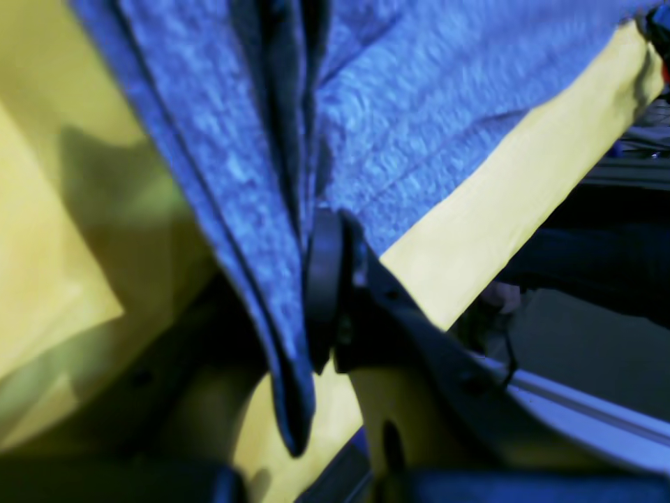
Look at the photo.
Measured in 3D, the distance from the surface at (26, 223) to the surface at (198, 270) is 0.04 m.
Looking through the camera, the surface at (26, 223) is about 0.08 m away.
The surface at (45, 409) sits 0.09 m from the camera.
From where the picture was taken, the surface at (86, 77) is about 0.08 m away.
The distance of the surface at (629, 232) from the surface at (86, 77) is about 0.92 m.
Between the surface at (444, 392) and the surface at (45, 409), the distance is 0.09 m.
